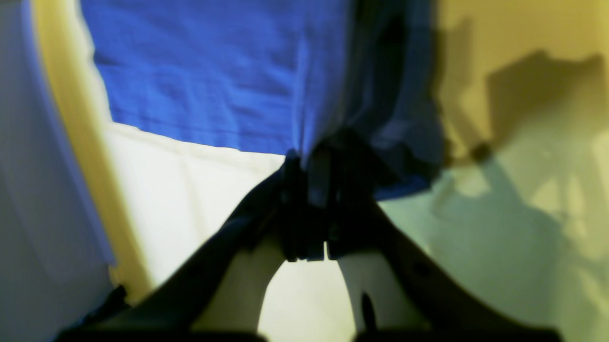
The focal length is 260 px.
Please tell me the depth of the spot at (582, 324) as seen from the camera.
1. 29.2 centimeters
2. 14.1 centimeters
2
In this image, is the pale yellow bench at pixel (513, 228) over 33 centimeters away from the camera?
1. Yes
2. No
2
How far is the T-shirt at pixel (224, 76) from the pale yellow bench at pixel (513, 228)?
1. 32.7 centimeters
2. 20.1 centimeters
2
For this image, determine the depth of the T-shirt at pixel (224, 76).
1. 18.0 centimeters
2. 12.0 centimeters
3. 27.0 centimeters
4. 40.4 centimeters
1
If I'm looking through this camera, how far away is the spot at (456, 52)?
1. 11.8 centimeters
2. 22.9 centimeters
1
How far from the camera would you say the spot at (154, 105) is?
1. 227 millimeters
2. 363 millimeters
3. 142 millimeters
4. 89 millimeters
1
